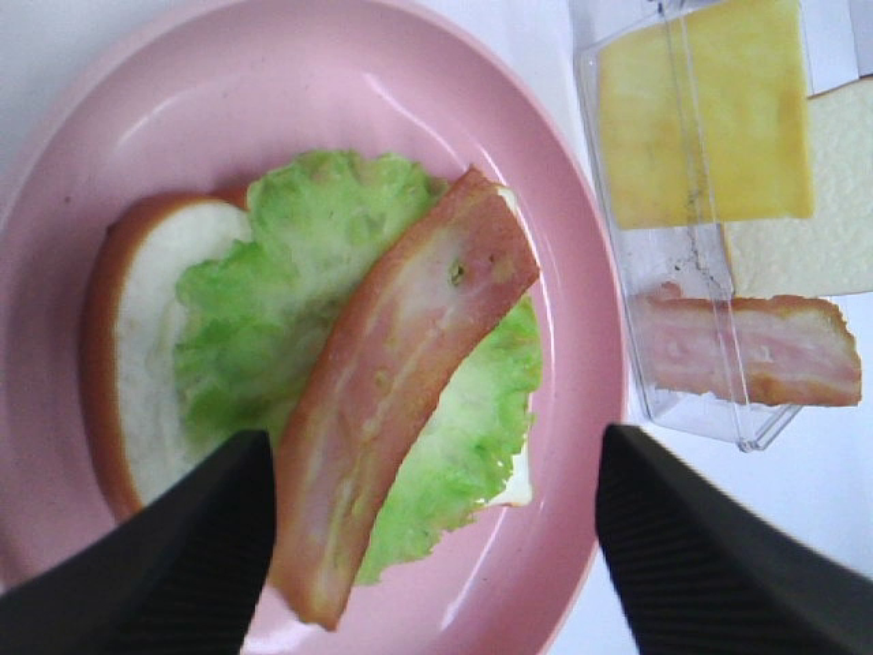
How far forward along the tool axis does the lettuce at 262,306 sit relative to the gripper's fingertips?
4.7 centimetres

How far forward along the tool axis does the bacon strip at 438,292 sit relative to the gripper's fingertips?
7.3 centimetres

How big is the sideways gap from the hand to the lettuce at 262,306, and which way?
Left 4.0 centimetres

